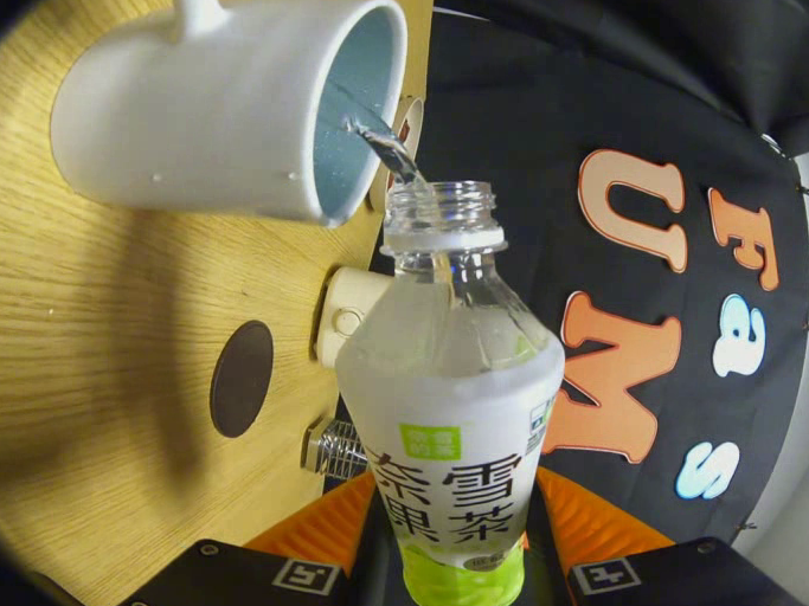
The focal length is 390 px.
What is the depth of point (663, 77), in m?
0.799
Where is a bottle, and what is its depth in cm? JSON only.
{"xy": [448, 361], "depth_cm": 8.3}
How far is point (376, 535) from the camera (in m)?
0.098
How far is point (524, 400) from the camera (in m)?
0.084
